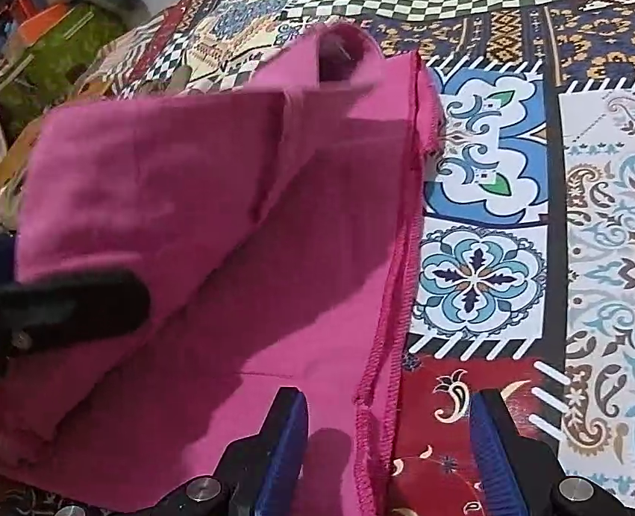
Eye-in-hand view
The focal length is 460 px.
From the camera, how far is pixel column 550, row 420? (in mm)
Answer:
Estimated at 133 mm.
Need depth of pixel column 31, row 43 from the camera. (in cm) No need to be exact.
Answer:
It's 125 cm away.
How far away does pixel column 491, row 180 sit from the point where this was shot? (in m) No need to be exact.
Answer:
The depth is 0.22 m.
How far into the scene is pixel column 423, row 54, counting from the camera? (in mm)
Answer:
Looks like 316 mm.
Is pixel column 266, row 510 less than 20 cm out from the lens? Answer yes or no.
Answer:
yes
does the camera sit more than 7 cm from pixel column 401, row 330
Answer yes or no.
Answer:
yes
